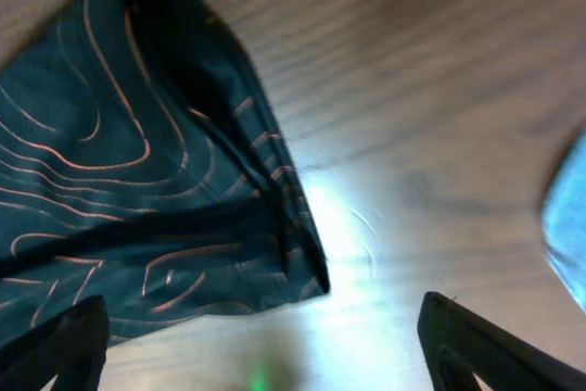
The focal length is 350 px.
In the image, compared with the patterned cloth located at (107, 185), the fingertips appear lower.
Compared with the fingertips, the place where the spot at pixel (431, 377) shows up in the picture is lower.
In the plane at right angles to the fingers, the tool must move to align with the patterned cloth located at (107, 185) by 6.7 cm left and 1.1 cm up.
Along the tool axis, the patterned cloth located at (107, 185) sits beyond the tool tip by 6.9 cm.
